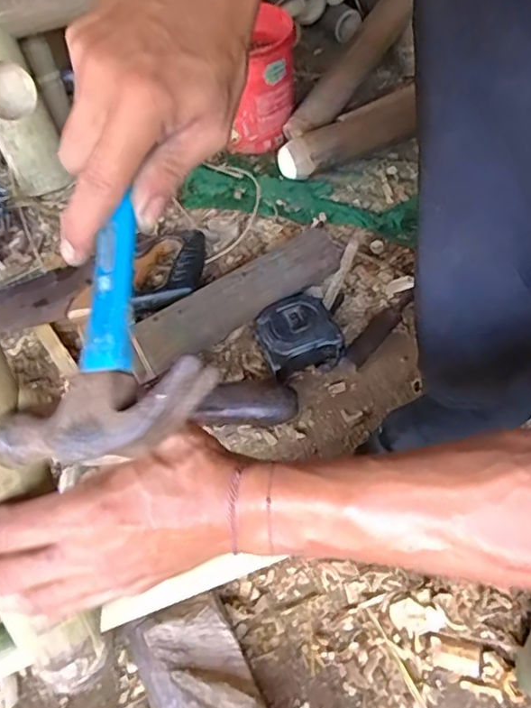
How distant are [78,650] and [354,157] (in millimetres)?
665

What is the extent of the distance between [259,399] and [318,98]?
19.01 inches

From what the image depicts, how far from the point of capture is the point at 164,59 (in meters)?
0.256

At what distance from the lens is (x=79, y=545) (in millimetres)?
285

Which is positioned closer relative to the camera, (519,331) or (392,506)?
(392,506)

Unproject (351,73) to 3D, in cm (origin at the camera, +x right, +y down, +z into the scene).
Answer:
(12.5, -40.8, 82.0)

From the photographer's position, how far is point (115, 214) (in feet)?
0.899

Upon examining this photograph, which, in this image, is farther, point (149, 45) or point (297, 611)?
point (297, 611)

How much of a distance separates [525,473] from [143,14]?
10.81 inches

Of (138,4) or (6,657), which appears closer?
(138,4)

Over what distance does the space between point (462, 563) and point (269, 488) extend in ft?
0.328

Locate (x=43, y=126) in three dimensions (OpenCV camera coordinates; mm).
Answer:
(-282, -291, 746)

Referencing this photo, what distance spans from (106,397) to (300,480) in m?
0.106

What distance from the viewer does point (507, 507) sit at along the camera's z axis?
0.861ft

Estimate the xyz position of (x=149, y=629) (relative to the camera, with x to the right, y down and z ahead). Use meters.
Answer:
(-0.084, 0.200, 0.431)

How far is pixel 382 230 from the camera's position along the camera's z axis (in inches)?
28.11

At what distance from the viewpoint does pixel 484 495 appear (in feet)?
0.875

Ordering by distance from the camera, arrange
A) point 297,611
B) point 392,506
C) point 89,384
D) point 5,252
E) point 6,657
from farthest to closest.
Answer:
point 5,252 → point 297,611 → point 6,657 → point 392,506 → point 89,384

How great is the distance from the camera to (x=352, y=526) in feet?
0.940

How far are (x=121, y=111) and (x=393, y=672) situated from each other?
0.427 meters

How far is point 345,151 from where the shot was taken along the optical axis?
30.38 inches

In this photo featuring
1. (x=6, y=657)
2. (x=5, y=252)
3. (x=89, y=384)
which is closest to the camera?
(x=89, y=384)

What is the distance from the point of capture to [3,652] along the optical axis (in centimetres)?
39.7
